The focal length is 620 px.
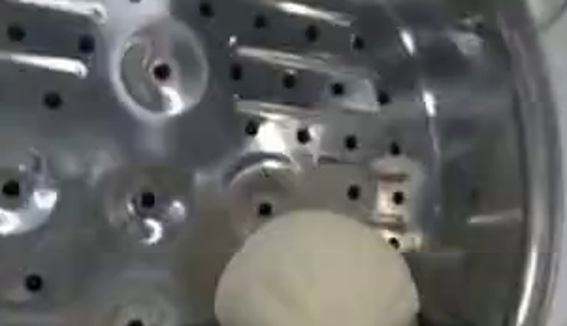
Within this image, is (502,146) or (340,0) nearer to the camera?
(502,146)

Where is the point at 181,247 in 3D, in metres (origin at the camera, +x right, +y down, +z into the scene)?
(-0.042, 0.035, 0.254)

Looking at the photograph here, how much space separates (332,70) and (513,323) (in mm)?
132

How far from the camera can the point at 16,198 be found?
0.754ft

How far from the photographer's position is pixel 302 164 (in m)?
0.275

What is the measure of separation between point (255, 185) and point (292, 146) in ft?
0.082

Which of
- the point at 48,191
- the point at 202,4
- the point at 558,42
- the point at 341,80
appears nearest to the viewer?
the point at 48,191

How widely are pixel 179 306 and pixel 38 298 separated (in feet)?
0.180

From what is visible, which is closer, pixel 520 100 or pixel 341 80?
pixel 520 100

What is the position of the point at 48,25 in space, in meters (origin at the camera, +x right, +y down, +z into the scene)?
(-0.088, -0.051, 0.234)

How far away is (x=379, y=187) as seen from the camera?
28.7cm

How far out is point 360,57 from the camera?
286mm

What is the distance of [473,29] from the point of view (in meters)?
0.246

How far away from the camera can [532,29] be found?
229mm

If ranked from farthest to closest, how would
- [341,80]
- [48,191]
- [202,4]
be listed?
[341,80] → [202,4] → [48,191]

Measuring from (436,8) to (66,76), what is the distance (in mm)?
153

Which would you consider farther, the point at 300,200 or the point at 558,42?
the point at 558,42

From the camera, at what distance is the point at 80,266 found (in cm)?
23.9

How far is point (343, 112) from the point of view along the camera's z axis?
0.929 ft

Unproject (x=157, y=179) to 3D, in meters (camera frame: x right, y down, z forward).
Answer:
(-0.051, 0.007, 0.250)

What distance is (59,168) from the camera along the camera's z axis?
0.236 meters

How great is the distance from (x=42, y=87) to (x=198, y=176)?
0.227 feet

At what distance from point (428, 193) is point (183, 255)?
11.8 cm
